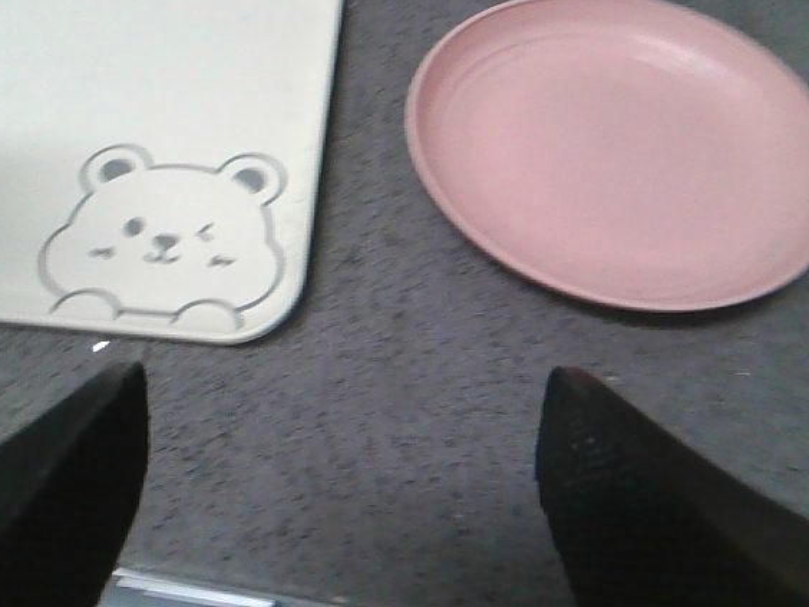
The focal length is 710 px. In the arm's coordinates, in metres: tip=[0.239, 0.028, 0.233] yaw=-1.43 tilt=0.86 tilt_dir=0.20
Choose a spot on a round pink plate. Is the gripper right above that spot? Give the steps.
Round pink plate: pixel (610, 139)
Going straight down, the gripper lands at: (365, 533)
Offset right in the picture ≈ 0.122 m
Offset up in the picture ≈ 0.186 m
Picture right, in the arm's axes = (cos(yaw), sin(yaw)) = (cos(-1.43), sin(-1.43)) = (0.140, -0.990)
Picture up, in the arm's axes = (-sin(yaw), cos(yaw)) = (0.990, 0.140)
Move = offset right · picture right + offset up · picture up = 0.122 · (0.140, -0.990) + 0.186 · (0.990, 0.140) = (0.201, -0.095) m
Goal = tip + move = (0.239, 0.028) + (0.201, -0.095) = (0.440, -0.067) m
Distance to move = √(0.201² + (-0.095)²) = 0.222 m
Lined up (within 0.02 m)? 0.222 ≥ 0.02, so no
